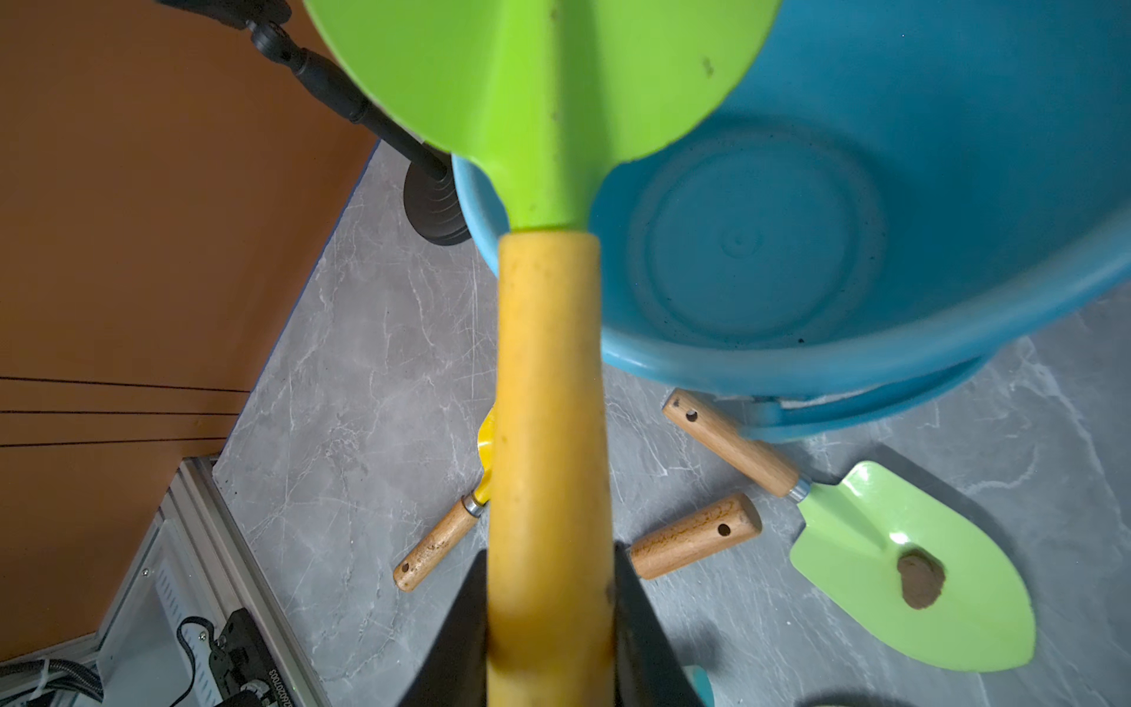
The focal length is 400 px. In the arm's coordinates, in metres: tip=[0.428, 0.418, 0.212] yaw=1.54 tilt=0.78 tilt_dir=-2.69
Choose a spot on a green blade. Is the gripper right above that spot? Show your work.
Green blade: at (869, 516)
Spot straight below the gripper: (674, 485)
Offset right in the image ≈ 0.103 m
Offset up in the image ≈ -0.009 m
Image right, in the arm's axes = (cos(yaw), sin(yaw)) = (cos(1.54), sin(1.54)) = (0.031, 1.000)
Image up, in the arm's axes = (-sin(yaw), cos(yaw)) = (-1.000, 0.031)
Move = offset right · image right + offset up · image up = 0.103 · (0.031, 1.000) + (-0.009) · (-1.000, 0.031) = (0.012, 0.103) m
New position = tip + move = (0.428, 0.418) + (0.012, 0.103) = (0.440, 0.521) m
Distance to move = √(0.012² + 0.103²) = 0.104 m
Lined up (within 0.02 m)? 0.104 ≥ 0.02, so no
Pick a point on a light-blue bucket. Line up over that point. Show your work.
Light-blue bucket: at (889, 210)
Spot straight below the gripper: (674, 485)
Offset right in the image ≈ 0.126 m
Offset up in the image ≈ 0.146 m
Image right, in the arm's axes = (cos(yaw), sin(yaw)) = (cos(1.54), sin(1.54)) = (0.031, 1.000)
Image up, in the arm's axes = (-sin(yaw), cos(yaw)) = (-1.000, 0.031)
Move = offset right · image right + offset up · image up = 0.126 · (0.031, 1.000) + 0.146 · (-1.000, 0.031) = (-0.142, 0.131) m
New position = tip + move = (0.428, 0.418) + (-0.142, 0.131) = (0.286, 0.549) m
Distance to move = √((-0.142)² + 0.131²) = 0.193 m
Already lined up (within 0.02 m)? 0.193 ≥ 0.02, so no
